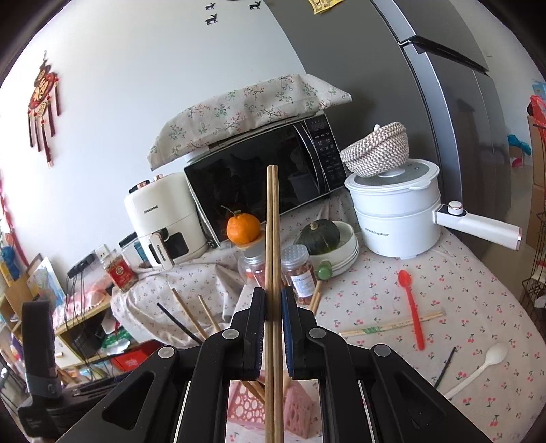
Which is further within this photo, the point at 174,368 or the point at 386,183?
the point at 386,183

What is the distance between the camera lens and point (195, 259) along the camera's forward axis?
0.642 m

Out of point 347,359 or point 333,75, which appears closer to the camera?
point 347,359

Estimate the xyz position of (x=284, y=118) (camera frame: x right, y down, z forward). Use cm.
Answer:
(2.8, -33.3, 50.6)

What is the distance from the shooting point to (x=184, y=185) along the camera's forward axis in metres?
0.627

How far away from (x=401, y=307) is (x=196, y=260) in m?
0.573

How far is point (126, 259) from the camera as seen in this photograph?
64.9 cm

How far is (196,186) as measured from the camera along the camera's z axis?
521 millimetres

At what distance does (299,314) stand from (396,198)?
349 mm

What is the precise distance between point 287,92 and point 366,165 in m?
0.309

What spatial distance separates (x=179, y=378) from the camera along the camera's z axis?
0.198 feet

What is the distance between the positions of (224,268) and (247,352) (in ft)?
1.893

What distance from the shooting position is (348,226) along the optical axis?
487 millimetres

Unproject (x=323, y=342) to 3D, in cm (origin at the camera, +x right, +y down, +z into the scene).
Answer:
(1.8, 3.9, 7.1)

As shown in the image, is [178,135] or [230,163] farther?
[230,163]

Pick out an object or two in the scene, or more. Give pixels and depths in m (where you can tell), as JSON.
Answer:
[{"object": "white spoon", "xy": [484, 365]}, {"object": "holder", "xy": [300, 409], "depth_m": 0.191}, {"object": "black chopstick", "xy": [445, 367]}, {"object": "red spoon", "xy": [411, 307], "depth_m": 0.297}, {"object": "squash", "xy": [327, 239], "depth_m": 0.456}]

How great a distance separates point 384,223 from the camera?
1.274 feet

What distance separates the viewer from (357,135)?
0.686 meters
